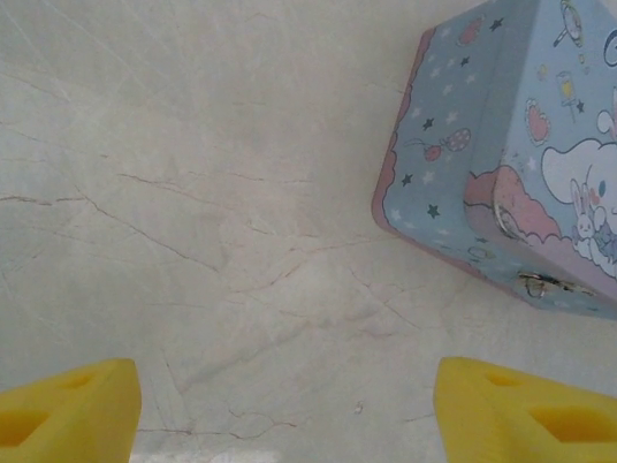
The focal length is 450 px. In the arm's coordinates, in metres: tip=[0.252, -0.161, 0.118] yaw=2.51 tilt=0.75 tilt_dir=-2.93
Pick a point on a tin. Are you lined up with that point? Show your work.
Tin: pixel (520, 141)
Spot straight below the gripper: (151, 317)
Offset right in the picture ≈ 0.122 m
Offset up in the picture ≈ 0.068 m
Picture right, in the arm's axes = (cos(yaw), sin(yaw)) = (cos(2.51), sin(2.51)) = (-0.807, 0.590)
Picture up, in the arm's axes = (-sin(yaw), cos(yaw)) = (-0.590, -0.807)
Move = offset right × picture right + offset up × picture up = 0.122 × (-0.807, 0.590) + 0.068 × (-0.590, -0.807) = (-0.139, 0.017) m
Goal = tip + move = (0.252, -0.161) + (-0.139, 0.017) = (0.113, -0.144) m
Distance to move = √((-0.139)² + 0.017²) = 0.140 m
Lined up (within 0.02 m)? 0.140 ≥ 0.02, so no
